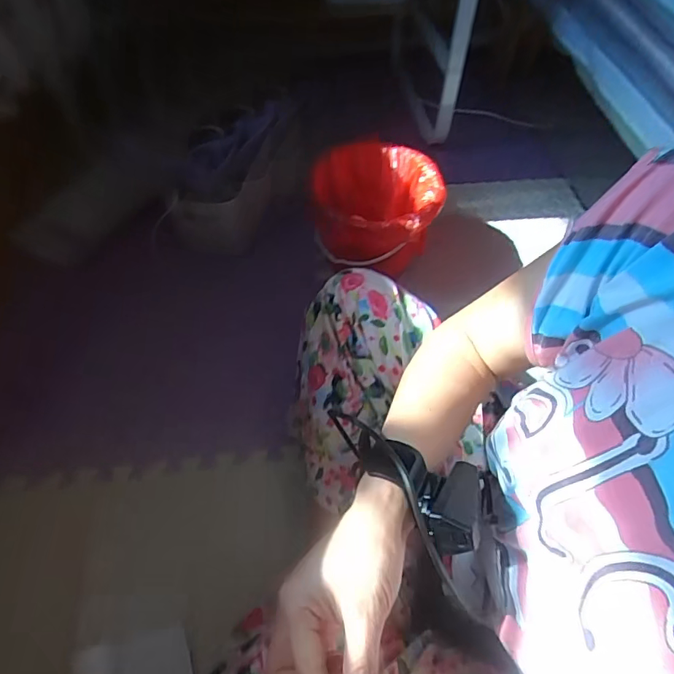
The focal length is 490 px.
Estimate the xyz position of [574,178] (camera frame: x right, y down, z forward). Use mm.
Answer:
(455, -304, 930)

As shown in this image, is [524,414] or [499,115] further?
[499,115]

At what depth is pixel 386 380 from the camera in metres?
0.55

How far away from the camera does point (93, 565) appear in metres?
0.57

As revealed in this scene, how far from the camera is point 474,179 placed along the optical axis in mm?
934

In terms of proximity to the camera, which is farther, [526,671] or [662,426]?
[526,671]

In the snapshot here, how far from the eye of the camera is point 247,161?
79.2 centimetres

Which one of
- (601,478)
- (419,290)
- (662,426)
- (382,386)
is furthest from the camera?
(419,290)

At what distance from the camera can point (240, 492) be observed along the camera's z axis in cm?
63.2

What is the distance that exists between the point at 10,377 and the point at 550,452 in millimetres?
786

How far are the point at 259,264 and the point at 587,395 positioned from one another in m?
0.67

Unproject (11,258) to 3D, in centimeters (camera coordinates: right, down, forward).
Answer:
(-50.2, -12.2, 75.0)

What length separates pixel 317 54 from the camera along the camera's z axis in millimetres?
1047

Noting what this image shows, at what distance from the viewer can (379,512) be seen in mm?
319

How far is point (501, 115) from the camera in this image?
0.89 m

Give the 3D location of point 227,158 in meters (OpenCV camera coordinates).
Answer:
(-0.173, -0.282, 0.767)

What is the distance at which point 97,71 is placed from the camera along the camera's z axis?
35.16 inches

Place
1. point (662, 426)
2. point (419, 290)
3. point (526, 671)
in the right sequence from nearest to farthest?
point (662, 426) < point (526, 671) < point (419, 290)

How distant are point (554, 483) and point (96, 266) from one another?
79.2 centimetres

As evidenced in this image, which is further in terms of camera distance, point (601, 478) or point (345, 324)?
point (345, 324)

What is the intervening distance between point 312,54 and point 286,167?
35.5 centimetres

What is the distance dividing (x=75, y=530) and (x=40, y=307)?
367mm

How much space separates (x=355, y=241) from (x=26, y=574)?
0.59 m
